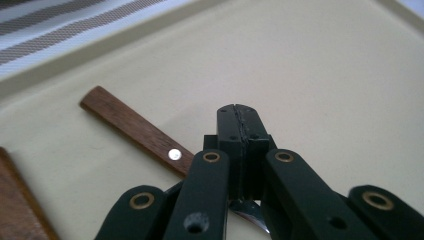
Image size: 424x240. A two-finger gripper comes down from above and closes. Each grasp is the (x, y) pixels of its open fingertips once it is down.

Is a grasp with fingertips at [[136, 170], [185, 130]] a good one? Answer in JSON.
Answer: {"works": true}

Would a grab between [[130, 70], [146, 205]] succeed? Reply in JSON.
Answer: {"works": false, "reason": "slips"}

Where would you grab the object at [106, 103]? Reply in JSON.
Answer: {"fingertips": [[113, 156], [157, 107]]}

